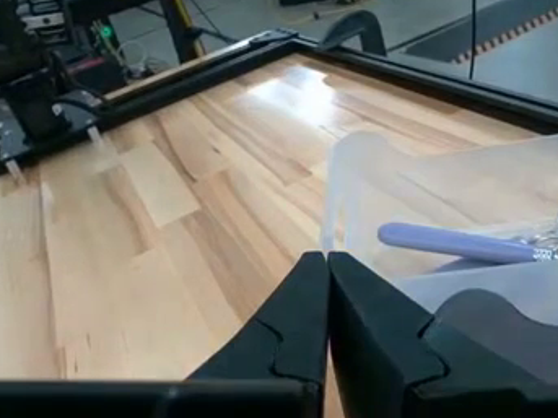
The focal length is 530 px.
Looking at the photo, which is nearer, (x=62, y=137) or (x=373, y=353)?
(x=373, y=353)

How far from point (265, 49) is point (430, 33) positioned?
2740 millimetres

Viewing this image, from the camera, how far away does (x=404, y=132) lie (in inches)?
18.96

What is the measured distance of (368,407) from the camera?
7.9cm

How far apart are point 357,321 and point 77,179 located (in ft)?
1.875

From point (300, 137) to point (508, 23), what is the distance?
2934mm

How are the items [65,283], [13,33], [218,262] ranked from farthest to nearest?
[13,33], [65,283], [218,262]

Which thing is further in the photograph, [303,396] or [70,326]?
[70,326]

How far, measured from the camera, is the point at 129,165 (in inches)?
23.34

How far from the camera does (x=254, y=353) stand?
6.5cm

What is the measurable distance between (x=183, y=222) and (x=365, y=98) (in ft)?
0.815

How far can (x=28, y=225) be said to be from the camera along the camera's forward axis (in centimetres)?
53.3

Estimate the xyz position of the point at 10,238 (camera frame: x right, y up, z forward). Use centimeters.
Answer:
(-26.3, -2.8, 52.0)

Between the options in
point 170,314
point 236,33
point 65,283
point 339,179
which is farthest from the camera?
point 236,33

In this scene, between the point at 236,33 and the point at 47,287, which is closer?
the point at 47,287

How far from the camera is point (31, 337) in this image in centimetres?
37.6

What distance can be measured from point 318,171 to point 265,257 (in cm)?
11.6

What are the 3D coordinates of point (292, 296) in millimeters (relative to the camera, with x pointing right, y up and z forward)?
(2, -14, 84)

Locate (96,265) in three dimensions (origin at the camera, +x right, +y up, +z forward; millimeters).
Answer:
(-148, -46, 433)

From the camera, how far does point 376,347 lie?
72 millimetres

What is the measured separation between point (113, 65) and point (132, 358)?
355.7 cm

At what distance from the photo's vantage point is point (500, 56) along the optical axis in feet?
8.546

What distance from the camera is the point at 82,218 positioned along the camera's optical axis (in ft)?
1.675
